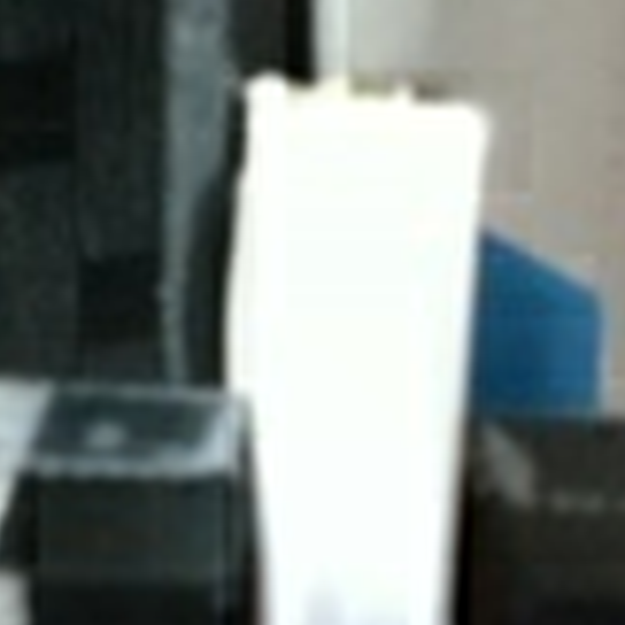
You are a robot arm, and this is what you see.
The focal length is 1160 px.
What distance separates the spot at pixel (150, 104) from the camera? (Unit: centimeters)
about 31.1 centimeters
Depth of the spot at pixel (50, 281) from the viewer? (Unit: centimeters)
about 31.9 centimeters
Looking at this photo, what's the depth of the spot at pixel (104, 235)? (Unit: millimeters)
about 322 millimeters
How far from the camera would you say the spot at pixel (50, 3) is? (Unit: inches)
about 11.3 inches
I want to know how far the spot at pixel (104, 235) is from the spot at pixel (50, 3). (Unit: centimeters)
about 6.5 centimeters
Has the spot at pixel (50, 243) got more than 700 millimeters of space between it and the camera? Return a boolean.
false
